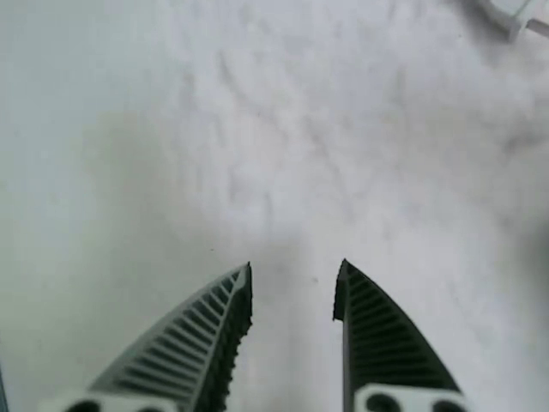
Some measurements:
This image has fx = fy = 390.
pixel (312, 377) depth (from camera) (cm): 15.5
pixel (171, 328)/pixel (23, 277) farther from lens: pixel (23, 277)
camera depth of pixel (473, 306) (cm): 14.1
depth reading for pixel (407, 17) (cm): 15.6
